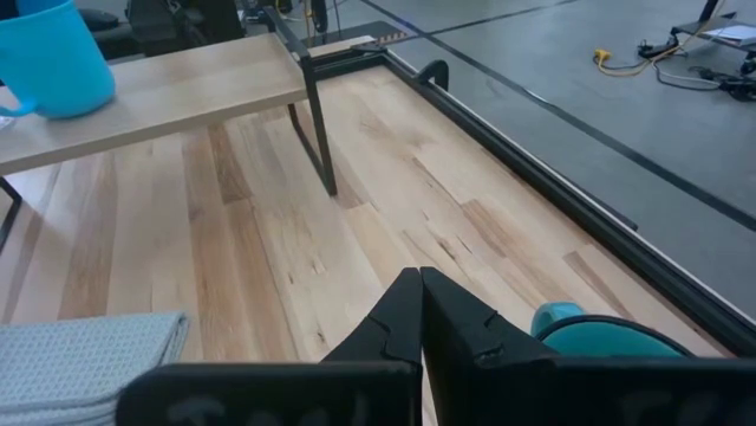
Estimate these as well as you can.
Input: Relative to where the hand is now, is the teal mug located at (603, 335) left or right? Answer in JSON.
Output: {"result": "right"}
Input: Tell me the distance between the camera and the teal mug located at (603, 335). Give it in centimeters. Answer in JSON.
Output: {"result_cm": 23.4}
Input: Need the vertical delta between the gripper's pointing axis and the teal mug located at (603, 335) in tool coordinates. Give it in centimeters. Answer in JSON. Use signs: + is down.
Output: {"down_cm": 9.6}
